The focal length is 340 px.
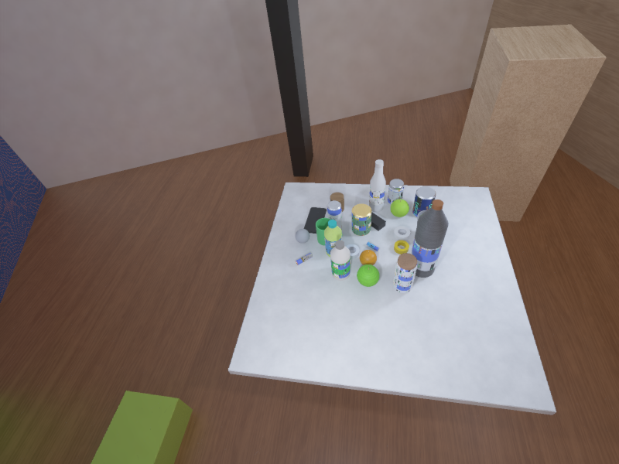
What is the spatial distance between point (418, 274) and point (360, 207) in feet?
1.055

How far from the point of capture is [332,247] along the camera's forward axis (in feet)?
3.964

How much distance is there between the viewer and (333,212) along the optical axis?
1245 mm

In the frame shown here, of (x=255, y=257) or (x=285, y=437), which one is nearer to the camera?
(x=285, y=437)

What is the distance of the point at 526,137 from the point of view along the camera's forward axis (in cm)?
196.6

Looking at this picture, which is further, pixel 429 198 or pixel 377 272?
pixel 429 198

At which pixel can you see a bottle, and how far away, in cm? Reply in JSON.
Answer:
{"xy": [377, 188], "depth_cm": 129.8}

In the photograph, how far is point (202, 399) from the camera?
1.823 meters

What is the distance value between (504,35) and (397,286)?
1.716m

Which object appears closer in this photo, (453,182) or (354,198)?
(354,198)

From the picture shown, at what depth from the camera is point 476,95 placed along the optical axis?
86.79 inches

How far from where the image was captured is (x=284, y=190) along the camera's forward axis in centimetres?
154.1

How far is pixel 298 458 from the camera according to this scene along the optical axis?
160.0 centimetres

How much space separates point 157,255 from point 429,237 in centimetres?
217.6

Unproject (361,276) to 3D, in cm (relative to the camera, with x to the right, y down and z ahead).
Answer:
(17.4, 14.8, 111.8)

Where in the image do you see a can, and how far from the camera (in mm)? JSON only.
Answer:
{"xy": [423, 199], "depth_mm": 1271}

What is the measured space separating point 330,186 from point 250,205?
1446mm

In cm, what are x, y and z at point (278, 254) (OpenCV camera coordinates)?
(-12.0, 8.5, 129.2)

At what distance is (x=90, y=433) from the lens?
176.1 centimetres
